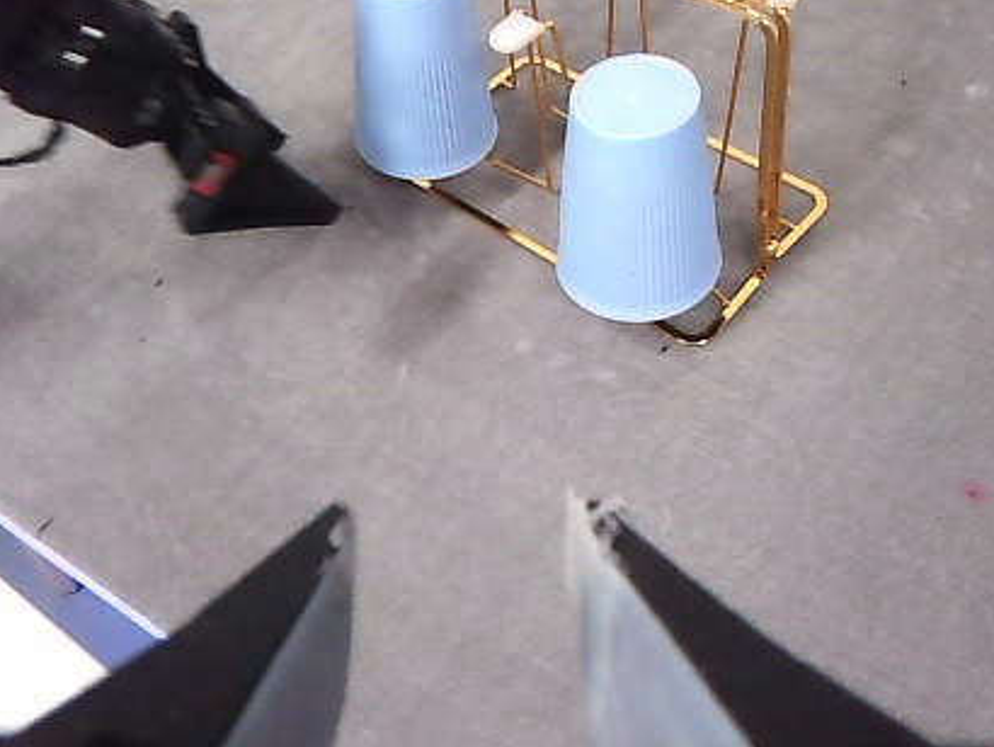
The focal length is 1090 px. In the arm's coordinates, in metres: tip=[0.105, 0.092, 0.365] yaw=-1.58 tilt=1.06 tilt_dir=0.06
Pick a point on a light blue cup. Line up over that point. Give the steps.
Light blue cup: at (425, 105)
Going straight down, the gripper lands: below the picture
Offset right in the picture ≈ -0.055 m
Offset up in the picture ≈ 0.371 m
Picture right, in the arm's axes = (cos(yaw), sin(yaw)) = (cos(-1.58), sin(-1.58)) = (-0.009, -1.000)
Picture up, in the arm's axes = (-sin(yaw), cos(yaw)) = (1.000, -0.009)
Move = offset right × picture right + offset up × picture up = -0.055 × (-0.009, -1.000) + 0.371 × (1.000, -0.009) = (0.371, 0.052) m
New position = tip + move = (0.105, 0.092) + (0.371, 0.052) = (0.476, 0.144) m
Length of the move = √(0.371² + 0.052²) = 0.375 m
Lined up before the move (within 0.02 m)? 0.375 ≥ 0.02, so no
